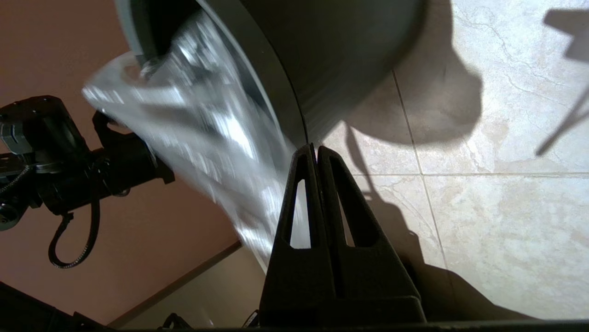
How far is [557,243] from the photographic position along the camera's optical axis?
0.376 m

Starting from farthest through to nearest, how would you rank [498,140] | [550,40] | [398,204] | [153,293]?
[153,293] > [398,204] > [498,140] > [550,40]

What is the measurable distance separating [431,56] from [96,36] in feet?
2.578

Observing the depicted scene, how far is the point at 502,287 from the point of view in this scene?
462mm

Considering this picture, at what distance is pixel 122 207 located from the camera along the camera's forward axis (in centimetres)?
78.3

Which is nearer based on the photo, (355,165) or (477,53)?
(477,53)

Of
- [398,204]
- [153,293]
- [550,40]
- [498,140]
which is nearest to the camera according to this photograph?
[550,40]

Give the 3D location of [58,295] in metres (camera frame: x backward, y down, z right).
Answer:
(-0.707, 0.302, -0.555)

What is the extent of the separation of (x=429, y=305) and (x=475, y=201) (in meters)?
0.291

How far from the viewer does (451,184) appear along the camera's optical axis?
454 millimetres

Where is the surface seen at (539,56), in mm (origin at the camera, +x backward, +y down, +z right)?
(-315, -118, 264)

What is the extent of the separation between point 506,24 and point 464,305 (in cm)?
46.6

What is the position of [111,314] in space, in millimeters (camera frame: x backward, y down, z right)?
(-767, 377, -468)

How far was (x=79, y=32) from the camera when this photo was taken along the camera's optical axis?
0.729 m

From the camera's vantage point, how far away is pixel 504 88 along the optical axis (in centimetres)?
35.1

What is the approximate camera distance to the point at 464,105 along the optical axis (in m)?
0.393

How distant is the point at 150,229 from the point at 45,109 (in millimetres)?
567

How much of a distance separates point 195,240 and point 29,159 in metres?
0.612

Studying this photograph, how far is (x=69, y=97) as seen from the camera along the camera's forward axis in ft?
2.353

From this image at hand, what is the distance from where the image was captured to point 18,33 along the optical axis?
2.185 feet

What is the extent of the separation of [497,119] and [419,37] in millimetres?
146

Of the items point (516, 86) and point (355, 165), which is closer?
point (516, 86)

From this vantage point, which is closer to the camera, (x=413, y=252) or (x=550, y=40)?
(x=550, y=40)
